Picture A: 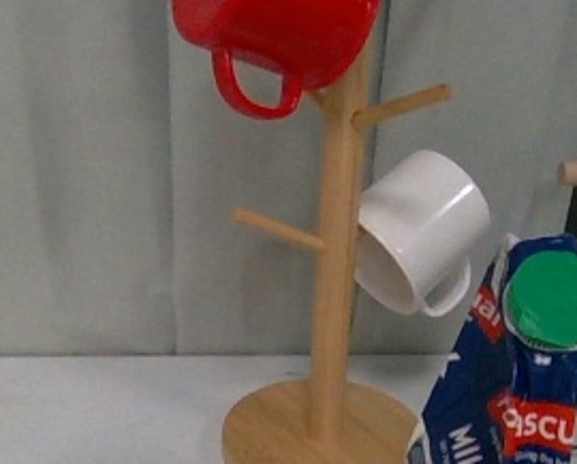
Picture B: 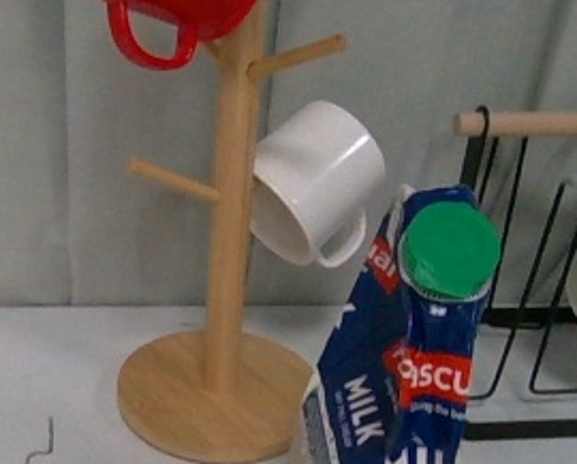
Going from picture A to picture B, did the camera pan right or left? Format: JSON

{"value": "right"}

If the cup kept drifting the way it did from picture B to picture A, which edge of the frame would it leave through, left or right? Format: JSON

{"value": "right"}

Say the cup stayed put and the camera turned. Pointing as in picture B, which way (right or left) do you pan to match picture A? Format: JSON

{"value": "left"}

